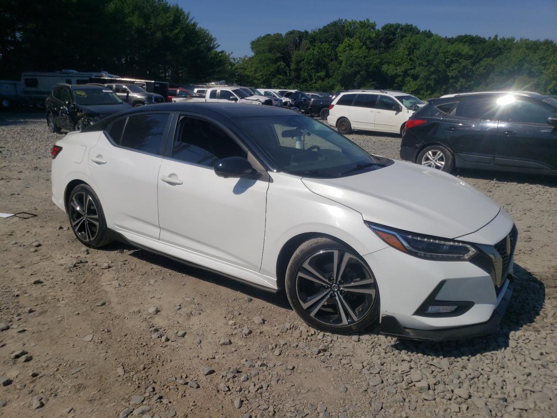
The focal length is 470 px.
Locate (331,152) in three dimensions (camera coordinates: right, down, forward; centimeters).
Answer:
(48, -51, 427)

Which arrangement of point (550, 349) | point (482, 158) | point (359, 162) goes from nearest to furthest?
1. point (550, 349)
2. point (359, 162)
3. point (482, 158)

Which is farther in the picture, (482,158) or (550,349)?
(482,158)

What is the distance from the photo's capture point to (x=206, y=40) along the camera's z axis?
5528cm

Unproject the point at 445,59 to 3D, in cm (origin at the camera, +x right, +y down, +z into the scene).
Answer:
(2452, -2190, 6900)

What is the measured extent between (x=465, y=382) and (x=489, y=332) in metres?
0.38

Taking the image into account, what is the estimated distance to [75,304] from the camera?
3.94 m

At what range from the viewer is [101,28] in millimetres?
40562

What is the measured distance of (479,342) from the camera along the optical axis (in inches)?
132

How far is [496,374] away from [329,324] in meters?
1.12

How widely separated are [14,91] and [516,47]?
73.0m

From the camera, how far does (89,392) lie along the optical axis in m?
2.82

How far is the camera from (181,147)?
4.21m

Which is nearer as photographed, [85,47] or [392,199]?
[392,199]

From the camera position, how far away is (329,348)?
331 cm

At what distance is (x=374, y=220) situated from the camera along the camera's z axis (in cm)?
316

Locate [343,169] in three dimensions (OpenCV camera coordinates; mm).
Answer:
(547, -332, 3930)

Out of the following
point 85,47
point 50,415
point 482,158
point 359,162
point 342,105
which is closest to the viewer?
point 50,415

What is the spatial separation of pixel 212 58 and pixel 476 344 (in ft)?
185

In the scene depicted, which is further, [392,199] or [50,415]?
[392,199]

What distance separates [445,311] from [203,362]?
1.63 m

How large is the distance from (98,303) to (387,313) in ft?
7.83

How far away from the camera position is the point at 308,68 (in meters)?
76.8
